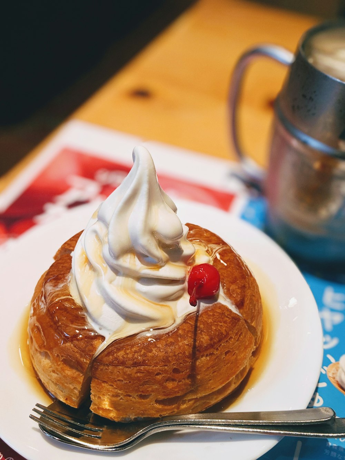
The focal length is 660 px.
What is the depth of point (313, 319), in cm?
34.8
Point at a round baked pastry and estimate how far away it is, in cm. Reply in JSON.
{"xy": [154, 350], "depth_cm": 31.1}
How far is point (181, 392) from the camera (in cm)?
31.2
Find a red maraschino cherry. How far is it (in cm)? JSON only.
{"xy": [203, 282], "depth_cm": 32.1}
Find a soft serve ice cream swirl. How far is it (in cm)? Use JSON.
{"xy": [135, 257], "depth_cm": 32.5}
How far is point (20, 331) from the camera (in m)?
0.35
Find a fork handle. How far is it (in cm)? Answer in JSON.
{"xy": [256, 418], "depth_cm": 30.6}
